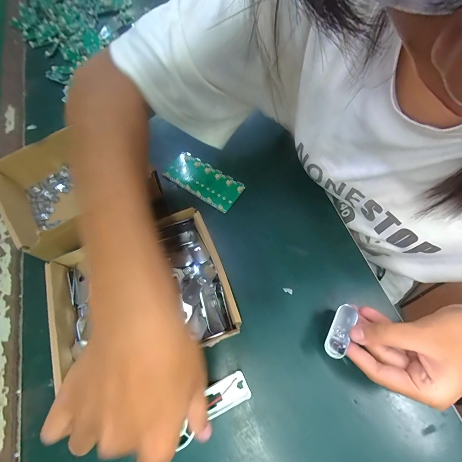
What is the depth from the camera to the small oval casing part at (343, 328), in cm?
24.5
